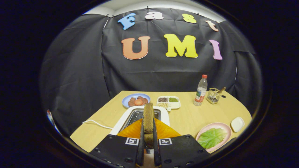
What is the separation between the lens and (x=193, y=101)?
50.6cm

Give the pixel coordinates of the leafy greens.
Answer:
(212, 138)

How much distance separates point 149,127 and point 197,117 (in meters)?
0.360

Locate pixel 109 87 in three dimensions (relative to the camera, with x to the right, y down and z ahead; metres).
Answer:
(-0.505, 0.039, 0.793)

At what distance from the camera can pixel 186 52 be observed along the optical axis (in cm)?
66.5

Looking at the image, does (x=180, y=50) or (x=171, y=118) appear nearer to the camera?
(x=171, y=118)

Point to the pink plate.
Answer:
(225, 127)

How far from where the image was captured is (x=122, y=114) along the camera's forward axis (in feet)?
1.243

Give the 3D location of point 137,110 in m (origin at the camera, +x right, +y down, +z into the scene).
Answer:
(-0.041, 0.086, 0.210)

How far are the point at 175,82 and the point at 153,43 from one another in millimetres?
528

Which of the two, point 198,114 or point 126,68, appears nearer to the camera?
point 198,114

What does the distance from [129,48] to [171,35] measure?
1.559ft

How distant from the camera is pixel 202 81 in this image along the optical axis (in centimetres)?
38.7

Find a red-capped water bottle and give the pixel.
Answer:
(201, 90)

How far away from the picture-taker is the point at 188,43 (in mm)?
625

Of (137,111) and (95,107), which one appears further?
(95,107)

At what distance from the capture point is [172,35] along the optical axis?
24.39 inches

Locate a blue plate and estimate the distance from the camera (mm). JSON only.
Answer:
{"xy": [125, 101], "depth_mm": 527}

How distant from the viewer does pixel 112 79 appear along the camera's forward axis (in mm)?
769

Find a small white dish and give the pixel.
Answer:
(237,124)

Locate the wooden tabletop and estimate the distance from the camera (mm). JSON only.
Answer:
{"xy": [187, 117], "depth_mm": 341}

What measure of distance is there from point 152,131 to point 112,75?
82.4 cm

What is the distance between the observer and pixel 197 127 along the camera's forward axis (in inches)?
9.62
